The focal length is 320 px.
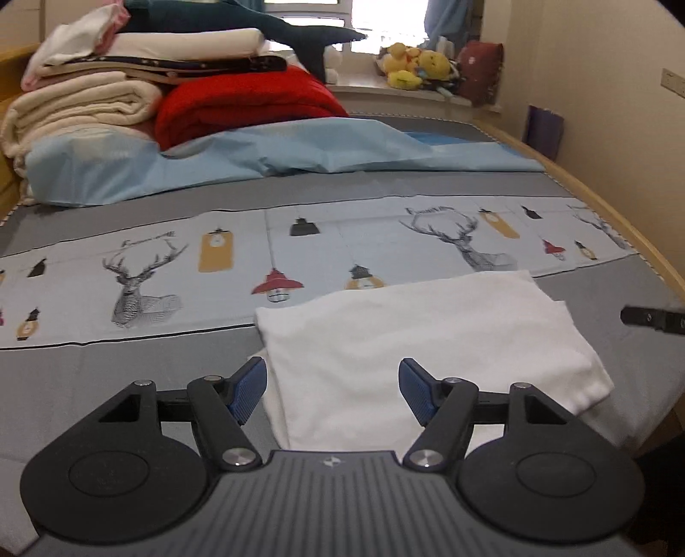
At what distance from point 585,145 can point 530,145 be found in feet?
0.999

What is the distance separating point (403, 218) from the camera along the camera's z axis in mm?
656

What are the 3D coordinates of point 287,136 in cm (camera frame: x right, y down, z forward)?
(-12.8, -40.6, 78.6)

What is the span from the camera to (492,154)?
1.017 m

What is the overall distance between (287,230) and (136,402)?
54.2 cm

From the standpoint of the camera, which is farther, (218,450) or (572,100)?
(572,100)

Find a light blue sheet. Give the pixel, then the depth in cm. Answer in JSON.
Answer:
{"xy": [300, 153], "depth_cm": 78.9}

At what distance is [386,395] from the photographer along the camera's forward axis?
0.331 m

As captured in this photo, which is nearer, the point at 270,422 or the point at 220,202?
the point at 270,422

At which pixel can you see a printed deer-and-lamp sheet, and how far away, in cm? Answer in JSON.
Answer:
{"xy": [172, 261], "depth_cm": 51.9}

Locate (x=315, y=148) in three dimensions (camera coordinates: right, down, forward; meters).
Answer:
(-0.052, -0.374, 0.804)

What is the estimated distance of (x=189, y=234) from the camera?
1.901 feet

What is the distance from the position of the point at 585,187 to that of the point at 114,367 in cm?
140.6

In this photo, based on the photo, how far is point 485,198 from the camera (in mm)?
769

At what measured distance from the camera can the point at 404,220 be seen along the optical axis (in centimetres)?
65.2

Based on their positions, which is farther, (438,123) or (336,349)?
(438,123)

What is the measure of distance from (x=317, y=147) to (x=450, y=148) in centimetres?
52.3

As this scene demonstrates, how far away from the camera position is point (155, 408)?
0.075 meters

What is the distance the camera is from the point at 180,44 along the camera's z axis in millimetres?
644

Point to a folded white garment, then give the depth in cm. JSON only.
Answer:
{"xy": [427, 343], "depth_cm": 39.4}

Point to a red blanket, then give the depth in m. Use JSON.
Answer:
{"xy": [245, 103], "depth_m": 0.725}
